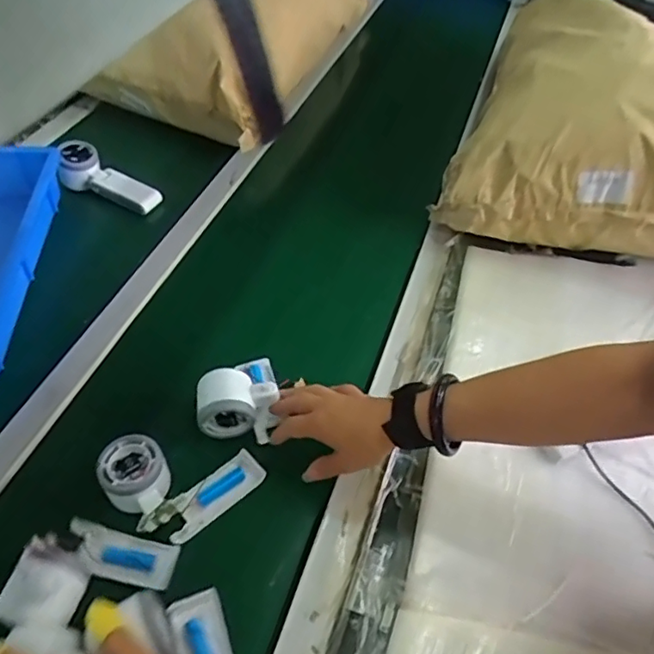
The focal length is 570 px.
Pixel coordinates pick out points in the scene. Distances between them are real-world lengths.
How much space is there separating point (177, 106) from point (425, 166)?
578 mm

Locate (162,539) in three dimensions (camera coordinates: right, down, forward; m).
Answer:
(-0.151, 0.195, 0.521)

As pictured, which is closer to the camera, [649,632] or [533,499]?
[649,632]

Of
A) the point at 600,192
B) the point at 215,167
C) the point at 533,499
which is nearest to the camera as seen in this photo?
the point at 533,499

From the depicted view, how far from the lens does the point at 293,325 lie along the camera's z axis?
106.7 centimetres

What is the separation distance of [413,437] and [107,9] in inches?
31.94

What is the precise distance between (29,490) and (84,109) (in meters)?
0.65

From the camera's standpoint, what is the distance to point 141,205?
82.4cm

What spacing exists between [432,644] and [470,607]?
0.04 metres

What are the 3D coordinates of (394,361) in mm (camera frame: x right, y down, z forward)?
(79, 41, 668)

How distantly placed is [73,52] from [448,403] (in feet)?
2.86

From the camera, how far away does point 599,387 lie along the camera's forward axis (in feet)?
1.39

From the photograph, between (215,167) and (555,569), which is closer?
(555,569)

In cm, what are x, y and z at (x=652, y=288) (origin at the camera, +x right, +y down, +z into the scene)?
(43.3, -5.1, 75.5)

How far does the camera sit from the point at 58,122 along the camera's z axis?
995 mm

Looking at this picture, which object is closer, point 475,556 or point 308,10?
point 475,556

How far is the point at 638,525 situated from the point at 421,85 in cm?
91.4

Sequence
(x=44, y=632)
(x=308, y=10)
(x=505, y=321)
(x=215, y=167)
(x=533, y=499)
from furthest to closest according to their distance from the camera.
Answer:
(x=308, y=10) → (x=215, y=167) → (x=505, y=321) → (x=533, y=499) → (x=44, y=632)

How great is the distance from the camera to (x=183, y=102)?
2.904 ft

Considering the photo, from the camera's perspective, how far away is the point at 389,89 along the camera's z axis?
46.91 inches

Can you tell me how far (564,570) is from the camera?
508 millimetres

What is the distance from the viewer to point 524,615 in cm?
48.5

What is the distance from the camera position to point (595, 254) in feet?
2.53
